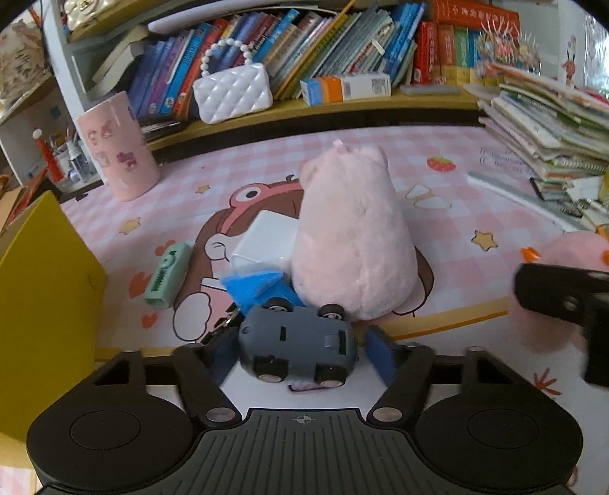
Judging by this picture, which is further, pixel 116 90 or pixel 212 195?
pixel 116 90

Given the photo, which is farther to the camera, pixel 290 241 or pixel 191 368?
pixel 290 241

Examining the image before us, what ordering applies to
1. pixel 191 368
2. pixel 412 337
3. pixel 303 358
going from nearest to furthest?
pixel 191 368 < pixel 303 358 < pixel 412 337

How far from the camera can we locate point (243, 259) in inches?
7.30

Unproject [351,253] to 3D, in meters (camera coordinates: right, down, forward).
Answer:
(0.024, -0.005, 0.147)

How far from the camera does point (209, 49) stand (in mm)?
358

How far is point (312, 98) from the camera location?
1.338 ft

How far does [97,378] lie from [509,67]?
0.547m

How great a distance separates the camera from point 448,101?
397 millimetres

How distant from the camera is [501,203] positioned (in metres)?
0.252

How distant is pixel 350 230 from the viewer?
0.480 feet

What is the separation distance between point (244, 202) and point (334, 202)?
0.187 metres

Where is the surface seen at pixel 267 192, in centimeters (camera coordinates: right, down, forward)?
(-4.5, -8.2, 32.1)

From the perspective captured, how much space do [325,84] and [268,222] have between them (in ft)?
1.060

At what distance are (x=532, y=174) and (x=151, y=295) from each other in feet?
1.544

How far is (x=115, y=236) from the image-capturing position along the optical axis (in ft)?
1.047

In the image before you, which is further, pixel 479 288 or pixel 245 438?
pixel 479 288

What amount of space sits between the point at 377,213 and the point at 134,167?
0.384 metres

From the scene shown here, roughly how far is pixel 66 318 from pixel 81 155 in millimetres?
581

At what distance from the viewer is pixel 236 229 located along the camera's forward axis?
0.280 metres

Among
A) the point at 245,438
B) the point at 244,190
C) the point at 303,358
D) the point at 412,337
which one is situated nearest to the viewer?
the point at 245,438

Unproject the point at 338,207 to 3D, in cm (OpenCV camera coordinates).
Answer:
(1.7, -3.0, 14.9)

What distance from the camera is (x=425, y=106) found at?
410 millimetres
